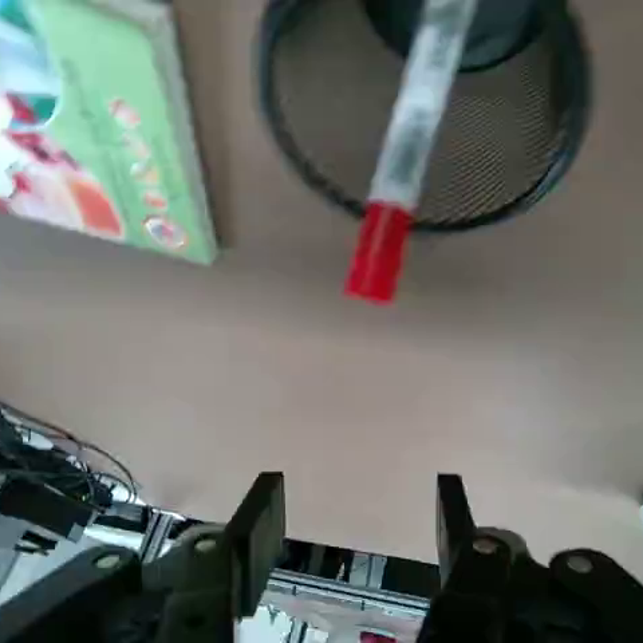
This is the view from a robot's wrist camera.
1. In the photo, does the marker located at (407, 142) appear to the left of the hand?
No.
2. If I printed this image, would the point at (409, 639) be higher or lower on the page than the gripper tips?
Lower.
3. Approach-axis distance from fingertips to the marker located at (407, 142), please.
About 2.2in.
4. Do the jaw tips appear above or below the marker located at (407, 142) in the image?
Below.
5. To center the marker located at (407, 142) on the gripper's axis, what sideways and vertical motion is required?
Right by 0.6in / up by 4.5in.
